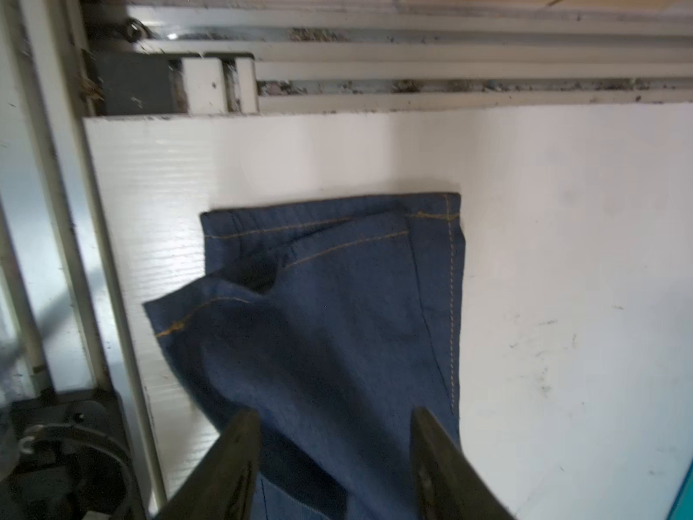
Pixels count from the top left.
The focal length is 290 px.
Prompt: How far away does the point at (458, 412) sit from the point where this was shot?
Response: Approx. 231mm.

Prompt: Distance of the point at (431, 115) from the lens?
Response: Approx. 183mm.

Prompt: Measure the point at (171, 401) to the point at (431, 115), straight line.
Response: Approx. 234mm.

